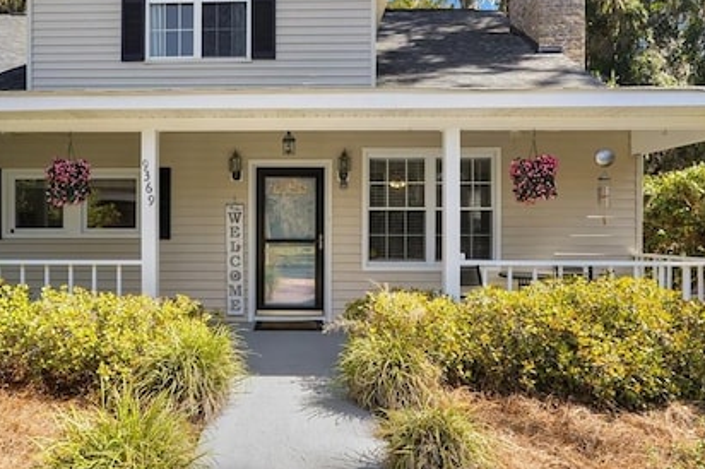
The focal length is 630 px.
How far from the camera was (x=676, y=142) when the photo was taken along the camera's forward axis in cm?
785

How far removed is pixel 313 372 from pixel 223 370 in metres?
1.21

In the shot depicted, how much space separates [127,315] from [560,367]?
3509 millimetres

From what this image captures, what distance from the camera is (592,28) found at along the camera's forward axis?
16.2 m

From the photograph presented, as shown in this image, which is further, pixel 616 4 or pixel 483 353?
pixel 616 4

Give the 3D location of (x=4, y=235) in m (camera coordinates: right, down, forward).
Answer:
(-4.66, 0.01, 7.98)

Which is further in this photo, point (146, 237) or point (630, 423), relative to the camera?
point (146, 237)

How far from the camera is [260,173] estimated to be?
8310 mm

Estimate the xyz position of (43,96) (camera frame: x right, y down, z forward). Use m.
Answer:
(-2.96, -1.32, 5.77)

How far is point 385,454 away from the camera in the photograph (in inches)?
156

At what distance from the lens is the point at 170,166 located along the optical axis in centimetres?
813

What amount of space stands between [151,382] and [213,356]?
0.51 m

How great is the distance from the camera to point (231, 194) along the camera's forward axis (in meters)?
8.21

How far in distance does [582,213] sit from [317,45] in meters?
4.09

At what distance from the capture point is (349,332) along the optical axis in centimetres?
621

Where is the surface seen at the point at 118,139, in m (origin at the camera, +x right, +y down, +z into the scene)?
(-3.12, -1.27, 8.13)

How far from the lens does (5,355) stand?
496cm

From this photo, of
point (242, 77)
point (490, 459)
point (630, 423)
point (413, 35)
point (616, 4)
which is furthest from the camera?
point (616, 4)

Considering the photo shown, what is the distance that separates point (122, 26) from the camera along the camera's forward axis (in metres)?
7.67

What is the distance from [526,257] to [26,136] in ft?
22.4

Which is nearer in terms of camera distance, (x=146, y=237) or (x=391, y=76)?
(x=146, y=237)

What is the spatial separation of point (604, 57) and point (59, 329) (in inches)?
593

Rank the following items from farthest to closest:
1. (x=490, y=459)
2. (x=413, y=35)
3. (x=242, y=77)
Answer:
(x=413, y=35) > (x=242, y=77) > (x=490, y=459)
